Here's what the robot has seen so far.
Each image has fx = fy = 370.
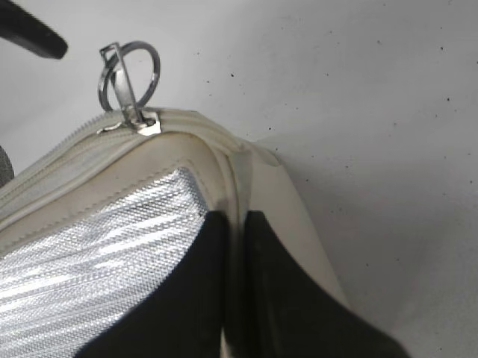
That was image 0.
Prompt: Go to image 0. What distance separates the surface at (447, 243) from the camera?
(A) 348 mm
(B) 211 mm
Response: (B) 211 mm

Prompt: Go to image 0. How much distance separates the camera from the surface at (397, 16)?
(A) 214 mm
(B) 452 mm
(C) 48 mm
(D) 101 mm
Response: (A) 214 mm

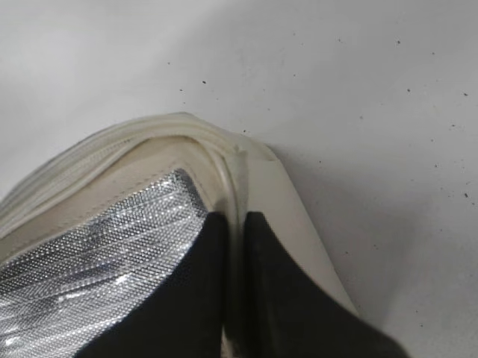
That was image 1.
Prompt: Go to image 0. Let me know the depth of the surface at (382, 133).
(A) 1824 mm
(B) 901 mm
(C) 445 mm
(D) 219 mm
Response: (D) 219 mm

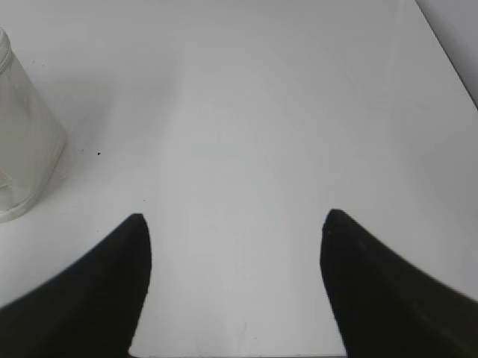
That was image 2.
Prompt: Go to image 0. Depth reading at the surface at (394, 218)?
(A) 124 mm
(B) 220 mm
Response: (B) 220 mm

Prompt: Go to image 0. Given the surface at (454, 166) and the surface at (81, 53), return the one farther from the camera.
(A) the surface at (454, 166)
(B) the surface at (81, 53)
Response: (B) the surface at (81, 53)

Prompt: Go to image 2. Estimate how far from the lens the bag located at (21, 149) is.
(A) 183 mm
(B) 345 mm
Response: (B) 345 mm

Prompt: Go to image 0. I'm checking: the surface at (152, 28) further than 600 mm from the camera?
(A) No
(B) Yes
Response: (A) No

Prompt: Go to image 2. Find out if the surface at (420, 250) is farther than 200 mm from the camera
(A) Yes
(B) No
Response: (A) Yes

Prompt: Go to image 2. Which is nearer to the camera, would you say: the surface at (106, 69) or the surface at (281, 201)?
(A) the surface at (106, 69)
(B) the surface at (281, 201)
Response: (B) the surface at (281, 201)

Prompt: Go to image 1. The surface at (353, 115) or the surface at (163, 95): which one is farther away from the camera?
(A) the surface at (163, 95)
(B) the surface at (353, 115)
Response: (A) the surface at (163, 95)

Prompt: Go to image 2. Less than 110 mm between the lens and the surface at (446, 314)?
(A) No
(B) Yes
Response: (B) Yes

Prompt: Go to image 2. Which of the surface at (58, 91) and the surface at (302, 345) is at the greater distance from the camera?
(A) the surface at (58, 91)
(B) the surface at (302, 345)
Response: (A) the surface at (58, 91)

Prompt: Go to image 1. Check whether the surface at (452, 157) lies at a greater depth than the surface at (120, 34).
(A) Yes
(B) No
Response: (B) No

